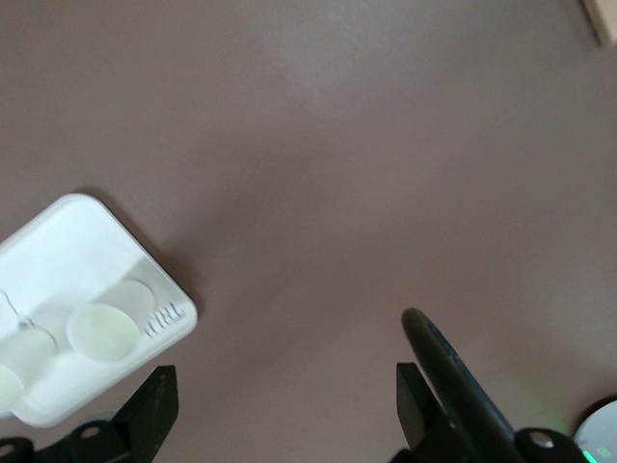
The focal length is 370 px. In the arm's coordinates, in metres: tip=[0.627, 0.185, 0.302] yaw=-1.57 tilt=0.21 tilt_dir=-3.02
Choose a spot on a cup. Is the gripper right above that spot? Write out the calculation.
Cup: pixel (101, 333)
Where the gripper would land: (292, 202)
Offset right in the picture ≈ -0.215 m
Offset up in the picture ≈ -0.128 m
Picture right, in the arm's axes = (cos(yaw), sin(yaw)) = (cos(-1.57), sin(-1.57)) = (0.001, -1.000)
Picture up, in the arm's axes = (-sin(yaw), cos(yaw)) = (1.000, 0.001)
Move = offset right × picture right + offset up × picture up = -0.215 × (0.001, -1.000) + (-0.128) × (1.000, 0.001) = (-0.128, 0.215) m
Target = tip + move = (0.627, 0.185) + (-0.128, 0.215) = (0.499, 0.400) m
Distance to move = √((-0.128)² + 0.215²) = 0.250 m
Lined up (within 0.02 m)? 0.250 ≥ 0.02, so no
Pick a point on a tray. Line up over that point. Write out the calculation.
Tray: pixel (68, 242)
Where the gripper would land: (292, 202)
Offset right in the picture ≈ -0.270 m
Offset up in the picture ≈ -0.043 m
Picture right, in the arm's axes = (cos(yaw), sin(yaw)) = (cos(-1.57), sin(-1.57)) = (0.001, -1.000)
Picture up, in the arm's axes = (-sin(yaw), cos(yaw)) = (1.000, 0.001)
Move = offset right × picture right + offset up × picture up = -0.270 × (0.001, -1.000) + (-0.043) × (1.000, 0.001) = (-0.043, 0.270) m
Target = tip + move = (0.627, 0.185) + (-0.043, 0.270) = (0.584, 0.455) m
Distance to move = √((-0.043)² + 0.270²) = 0.273 m
Lined up before moving (within 0.02 m)? 0.273 ≥ 0.02, so no
